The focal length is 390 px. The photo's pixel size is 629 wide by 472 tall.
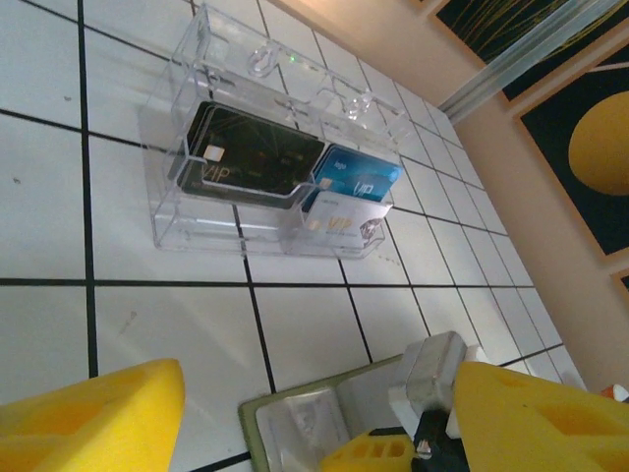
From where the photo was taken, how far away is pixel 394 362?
324mm

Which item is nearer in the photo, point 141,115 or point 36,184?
point 36,184

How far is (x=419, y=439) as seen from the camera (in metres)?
0.139

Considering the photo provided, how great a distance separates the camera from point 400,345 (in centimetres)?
34.4

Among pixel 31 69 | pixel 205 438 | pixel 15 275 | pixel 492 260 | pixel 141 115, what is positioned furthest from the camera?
pixel 492 260

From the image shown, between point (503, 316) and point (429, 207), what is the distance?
177mm

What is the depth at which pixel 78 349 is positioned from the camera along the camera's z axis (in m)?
0.181

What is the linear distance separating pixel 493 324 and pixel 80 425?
505 mm

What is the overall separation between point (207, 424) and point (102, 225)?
0.123 meters

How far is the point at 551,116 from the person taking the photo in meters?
0.732

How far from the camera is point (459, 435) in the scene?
0.132 metres

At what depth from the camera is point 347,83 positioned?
534 millimetres

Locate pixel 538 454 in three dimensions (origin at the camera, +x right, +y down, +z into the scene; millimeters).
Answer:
(36, 34, 61)

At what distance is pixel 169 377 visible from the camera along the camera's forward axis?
8.5cm

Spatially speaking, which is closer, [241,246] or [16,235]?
[16,235]

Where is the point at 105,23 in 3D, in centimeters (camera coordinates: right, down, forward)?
(-15.7, -16.3, 29.2)

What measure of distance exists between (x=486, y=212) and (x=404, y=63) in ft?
1.018

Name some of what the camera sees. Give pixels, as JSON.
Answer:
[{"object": "clear plastic box", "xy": [257, 167]}]
